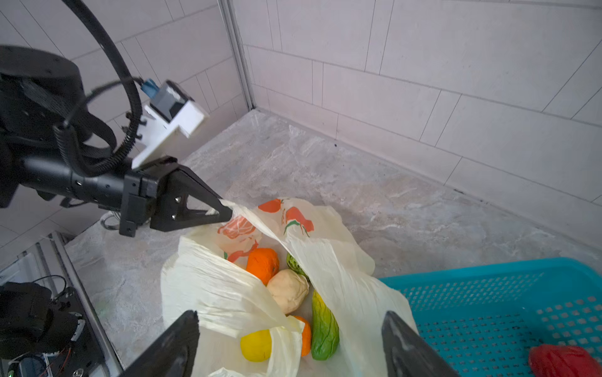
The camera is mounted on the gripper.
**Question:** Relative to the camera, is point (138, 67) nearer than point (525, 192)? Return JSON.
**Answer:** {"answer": false}

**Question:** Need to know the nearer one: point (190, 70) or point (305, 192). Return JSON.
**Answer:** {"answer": "point (305, 192)"}

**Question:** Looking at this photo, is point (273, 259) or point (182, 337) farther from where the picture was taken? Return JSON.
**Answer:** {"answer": "point (273, 259)"}

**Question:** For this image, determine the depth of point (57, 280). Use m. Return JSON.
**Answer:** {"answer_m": 0.487}

